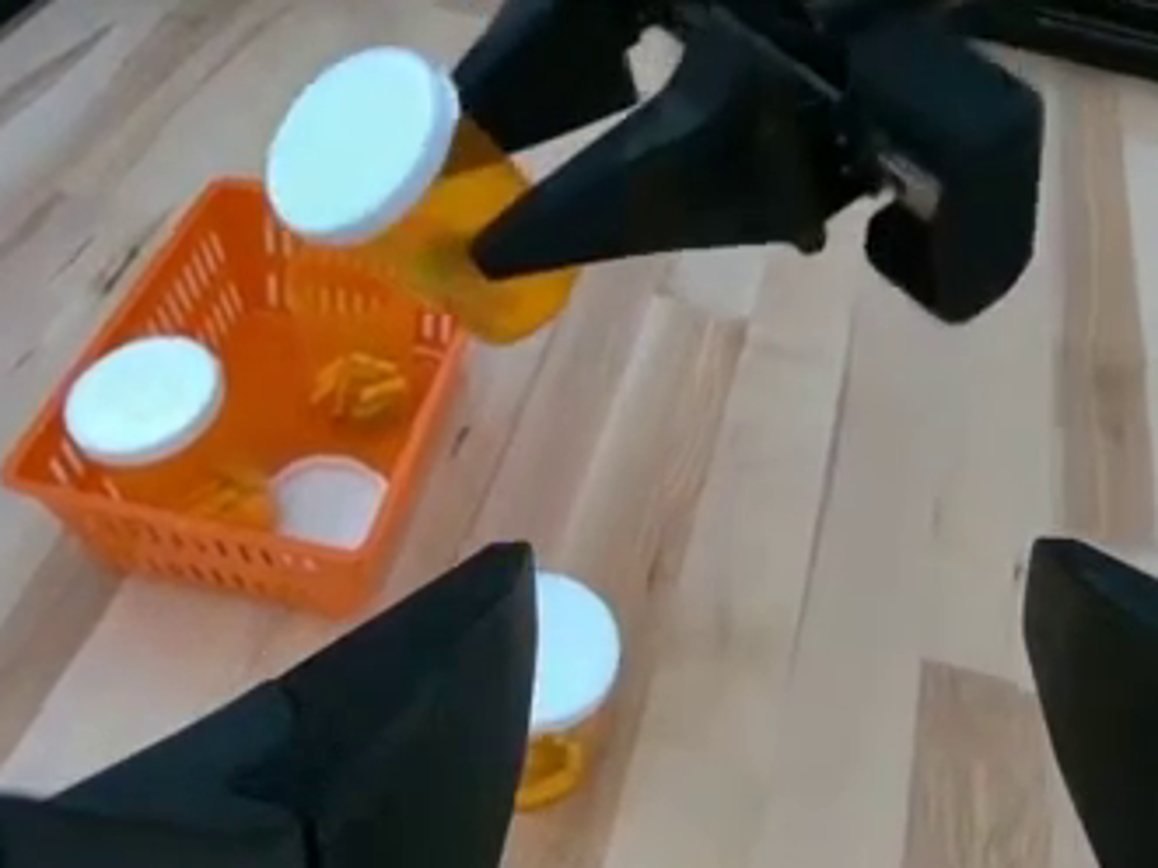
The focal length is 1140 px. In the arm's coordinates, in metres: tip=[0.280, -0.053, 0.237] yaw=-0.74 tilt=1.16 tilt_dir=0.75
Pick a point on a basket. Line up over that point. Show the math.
Basket: at (211, 285)
Where the gripper would land: below the picture
Gap right in the picture ≈ -0.154 m
Gap up in the picture ≈ 0.262 m
Picture right, in the arm's axes = (cos(yaw), sin(yaw)) = (cos(-0.74), sin(-0.74)) = (0.738, -0.674)
Picture up, in the arm's axes = (-sin(yaw), cos(yaw)) = (0.674, 0.738)
Move = gap right × picture right + gap up × picture up = -0.154 × (0.738, -0.674) + 0.262 × (0.674, 0.738) = (0.063, 0.297) m
Goal = tip + move = (0.280, -0.053) + (0.063, 0.297) = (0.343, 0.244) m
Distance to move = √(0.063² + 0.297²) = 0.304 m
Lined up already (within 0.02 m)? 0.304 ≥ 0.02, so no
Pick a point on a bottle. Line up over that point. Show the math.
Bottle: at (390, 176)
Where the gripper would land: below the picture
Gap right in the picture ≈ -0.063 m
Gap up in the picture ≈ 0.127 m
Picture right, in the arm's axes = (cos(yaw), sin(yaw)) = (cos(-0.74), sin(-0.74)) = (0.738, -0.674)
Picture up, in the arm's axes = (-sin(yaw), cos(yaw)) = (0.674, 0.738)
Move = gap right × picture right + gap up × picture up = -0.063 × (0.738, -0.674) + 0.127 × (0.674, 0.738) = (0.039, 0.136) m
Goal = tip + move = (0.280, -0.053) + (0.039, 0.136) = (0.319, 0.083) m
Distance to move = √(0.039² + 0.136²) = 0.141 m
Lined up already (within 0.02 m)? 0.141 ≥ 0.02, so no
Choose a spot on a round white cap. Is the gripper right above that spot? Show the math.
Round white cap: at (579, 631)
Where the gripper would land: below the picture
Gap right in the picture ≈ -0.010 m
Gap up in the picture ≈ 0.109 m
Picture right, in the arm's axes = (cos(yaw), sin(yaw)) = (cos(-0.74), sin(-0.74)) = (0.738, -0.674)
Picture up, in the arm's axes = (-sin(yaw), cos(yaw)) = (0.674, 0.738)
Move = gap right × picture right + gap up × picture up = -0.010 × (0.738, -0.674) + 0.109 × (0.674, 0.738) = (0.066, 0.087) m
Goal = tip + move = (0.280, -0.053) + (0.066, 0.087) = (0.346, 0.034) m
Distance to move = √(0.066² + 0.087²) = 0.109 m
Lined up (within 0.02 m)? 0.109 ≥ 0.02, so no
